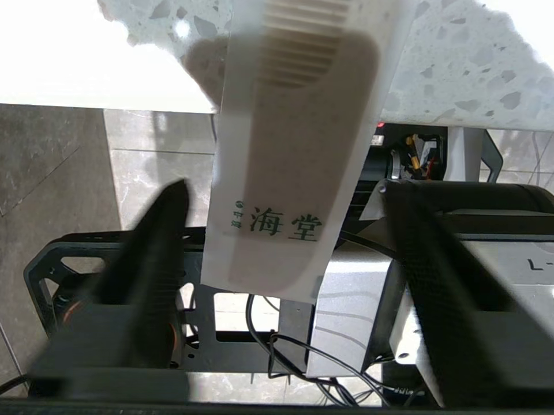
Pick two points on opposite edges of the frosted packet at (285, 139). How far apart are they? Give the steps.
Physical size ≈ 3.9 cm
Edges: (218, 127), (366, 154)
Apparent size = sqrt((366 - 218)^2 + (154 - 127)^2) = 150 px
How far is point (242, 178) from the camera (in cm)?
10.1
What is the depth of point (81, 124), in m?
0.863
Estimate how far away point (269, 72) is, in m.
0.087
